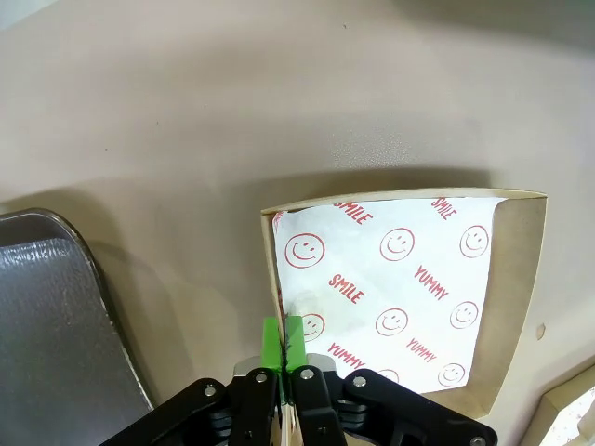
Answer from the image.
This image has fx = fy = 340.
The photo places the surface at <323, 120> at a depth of 14 centimetres.
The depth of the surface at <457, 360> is 17 centimetres.
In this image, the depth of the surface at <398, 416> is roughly 8 centimetres.
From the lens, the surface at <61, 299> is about 15 centimetres away.
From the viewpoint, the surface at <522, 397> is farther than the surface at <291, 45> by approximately 8 centimetres.
